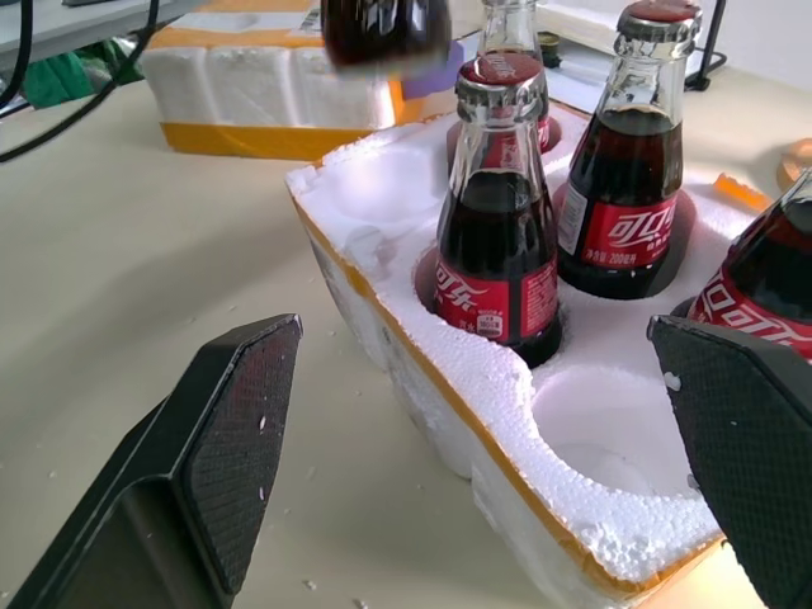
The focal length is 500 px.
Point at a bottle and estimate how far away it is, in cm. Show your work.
Pixel: (497, 282)
Edge pixels: (443, 215), (550, 208)
Apparent size = sqrt((550 - 443)^2 + (215 - 208)^2) = 107 px
True size ≈ 3.9 cm
Depth = focal length * true size / apparent size = 500 * 3.9 / 107 = 18.2 cm
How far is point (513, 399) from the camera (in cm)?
17.1
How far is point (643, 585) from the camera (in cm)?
12.6
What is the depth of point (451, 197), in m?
0.19
